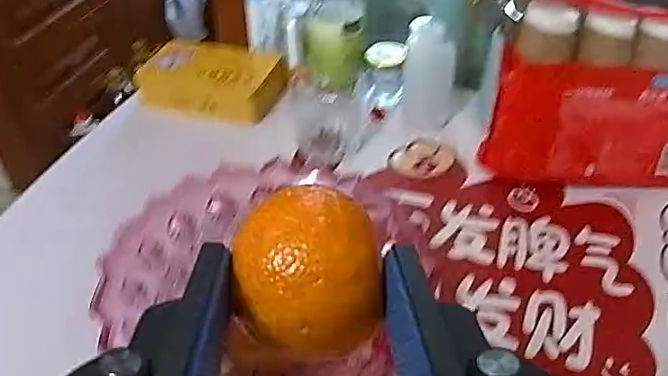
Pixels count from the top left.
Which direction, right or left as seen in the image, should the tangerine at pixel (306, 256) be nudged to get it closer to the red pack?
Right.
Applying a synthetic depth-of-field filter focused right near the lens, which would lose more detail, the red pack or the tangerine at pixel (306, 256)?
The red pack.
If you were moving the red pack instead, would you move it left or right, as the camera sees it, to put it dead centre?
Left.
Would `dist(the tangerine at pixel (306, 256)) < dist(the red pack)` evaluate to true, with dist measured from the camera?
Yes.
